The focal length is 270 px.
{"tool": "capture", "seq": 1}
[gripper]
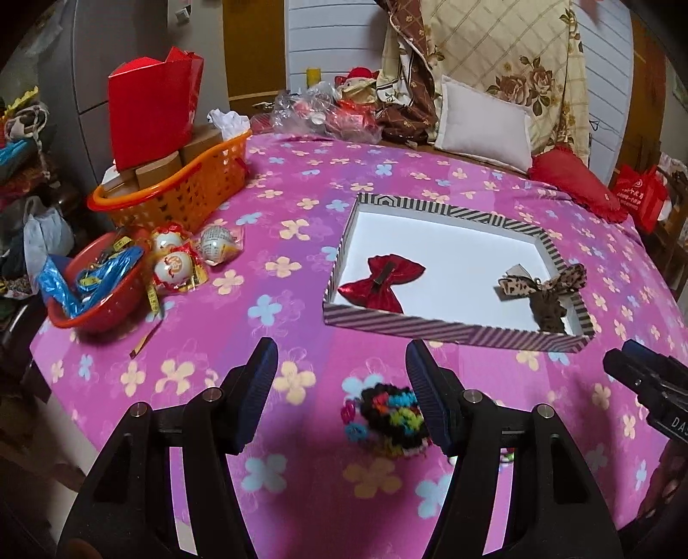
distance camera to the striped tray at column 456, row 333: 23.4 cm
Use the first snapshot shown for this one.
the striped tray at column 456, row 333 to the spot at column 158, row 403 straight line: 30.0 cm
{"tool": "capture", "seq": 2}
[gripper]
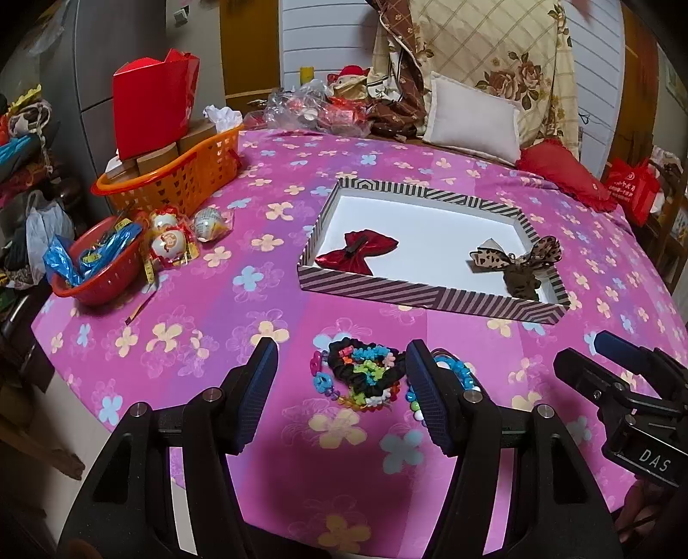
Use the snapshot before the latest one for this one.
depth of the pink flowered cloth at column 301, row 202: 44.9 cm
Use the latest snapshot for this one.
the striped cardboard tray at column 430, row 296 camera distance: 25.9 cm
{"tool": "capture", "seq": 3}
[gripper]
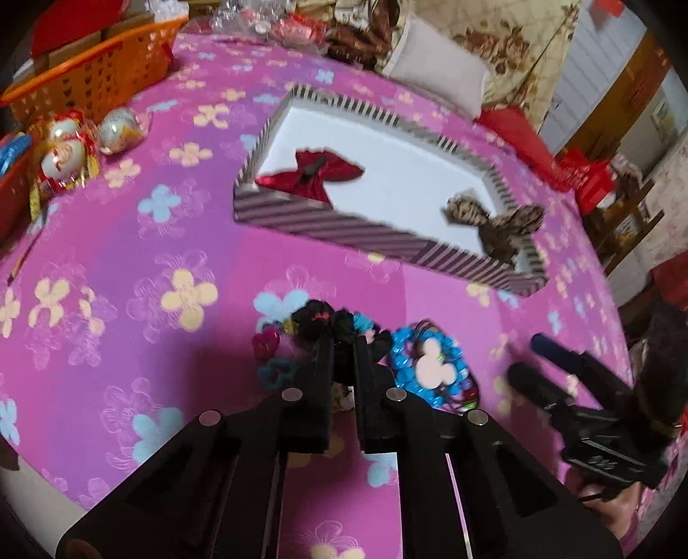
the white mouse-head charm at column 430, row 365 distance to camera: 16.2 cm
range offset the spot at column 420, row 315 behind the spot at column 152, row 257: 4.9 cm
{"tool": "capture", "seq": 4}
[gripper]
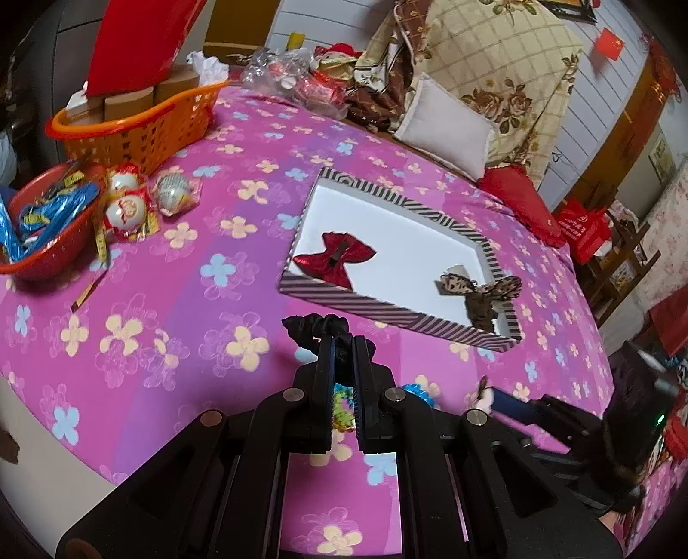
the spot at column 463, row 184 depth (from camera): 68.5 cm
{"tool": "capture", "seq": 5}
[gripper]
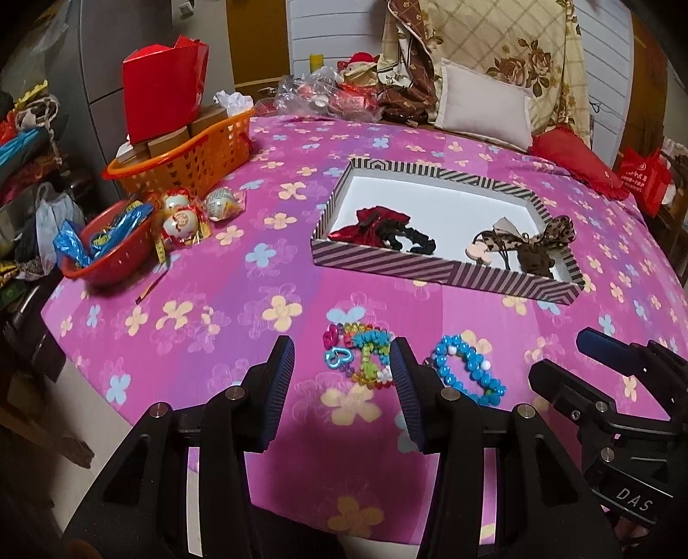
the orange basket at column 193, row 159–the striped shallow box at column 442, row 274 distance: 40.5 cm
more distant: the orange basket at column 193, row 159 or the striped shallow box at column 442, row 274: the orange basket
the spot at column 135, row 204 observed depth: 30.7 cm
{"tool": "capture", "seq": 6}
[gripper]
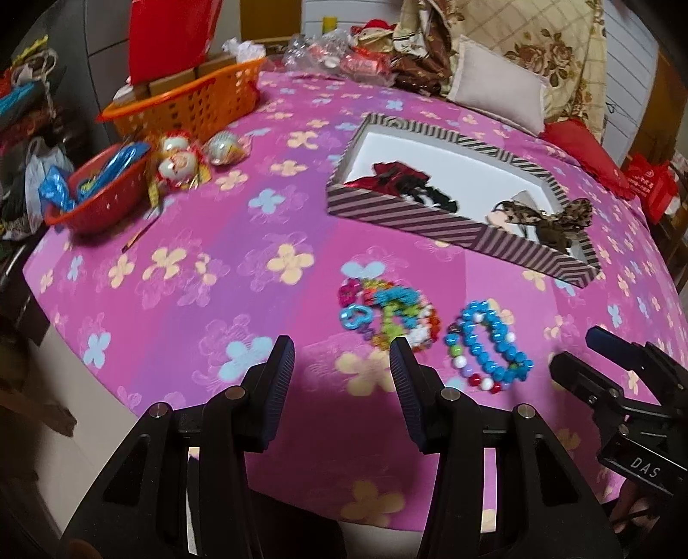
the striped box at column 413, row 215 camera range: 22.7 cm
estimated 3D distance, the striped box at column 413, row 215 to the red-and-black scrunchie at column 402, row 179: 6.3 cm
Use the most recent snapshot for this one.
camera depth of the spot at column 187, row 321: 18.1 cm
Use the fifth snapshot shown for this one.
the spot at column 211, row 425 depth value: 6.2 cm
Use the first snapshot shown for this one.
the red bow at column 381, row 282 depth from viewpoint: 27.6 cm
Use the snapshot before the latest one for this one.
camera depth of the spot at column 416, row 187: 40.3 cm
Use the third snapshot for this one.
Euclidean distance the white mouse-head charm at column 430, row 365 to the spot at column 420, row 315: 4.7 cm
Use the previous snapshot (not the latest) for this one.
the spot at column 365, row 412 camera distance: 18.4 cm
